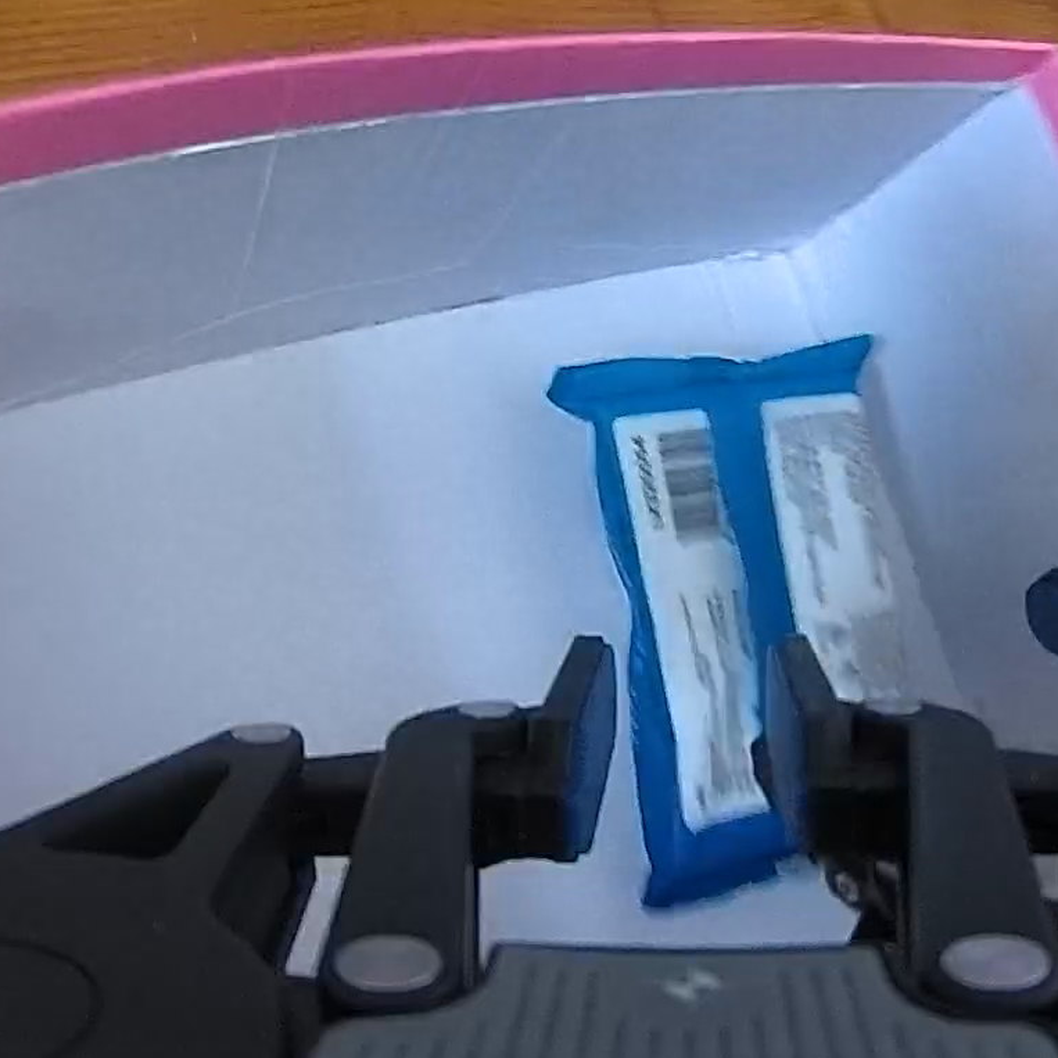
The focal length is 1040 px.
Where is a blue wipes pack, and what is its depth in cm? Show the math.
Position in the image: (739, 488)
Edge pixels: (709, 358), (763, 878)
Apparent size = sqrt((763 - 709)^2 + (878 - 358)^2) = 523 px
True size ≈ 11.9 cm
Depth = focal length * true size / apparent size = 1040 * 11.9 / 523 = 23.7 cm
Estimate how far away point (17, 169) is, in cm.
11.2
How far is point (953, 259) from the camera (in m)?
0.249
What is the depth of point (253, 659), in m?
0.195
